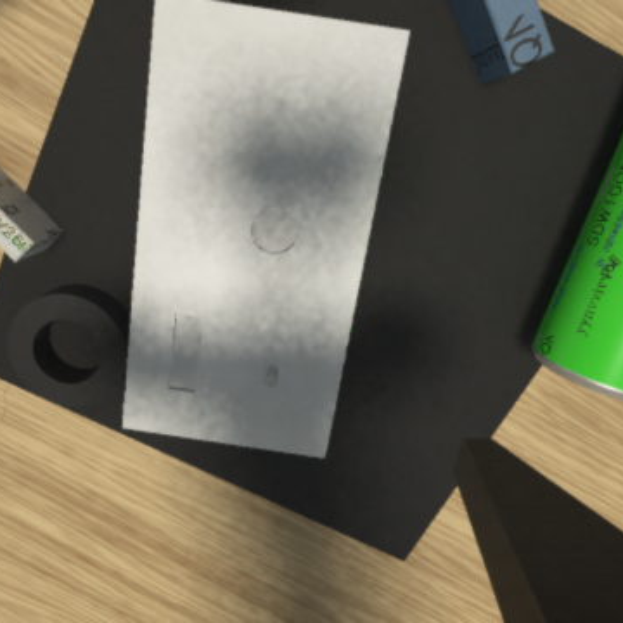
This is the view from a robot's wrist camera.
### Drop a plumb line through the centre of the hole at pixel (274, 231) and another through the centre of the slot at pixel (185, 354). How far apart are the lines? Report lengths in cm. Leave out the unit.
7

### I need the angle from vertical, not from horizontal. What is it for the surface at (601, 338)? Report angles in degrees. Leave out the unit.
50

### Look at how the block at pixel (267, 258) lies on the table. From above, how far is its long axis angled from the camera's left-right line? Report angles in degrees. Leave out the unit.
80

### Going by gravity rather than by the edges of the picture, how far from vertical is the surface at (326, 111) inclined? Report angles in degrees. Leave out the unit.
90

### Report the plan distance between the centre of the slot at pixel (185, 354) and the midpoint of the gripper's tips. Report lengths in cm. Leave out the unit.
4

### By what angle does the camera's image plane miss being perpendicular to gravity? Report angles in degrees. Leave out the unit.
17

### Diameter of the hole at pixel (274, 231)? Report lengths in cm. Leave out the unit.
2

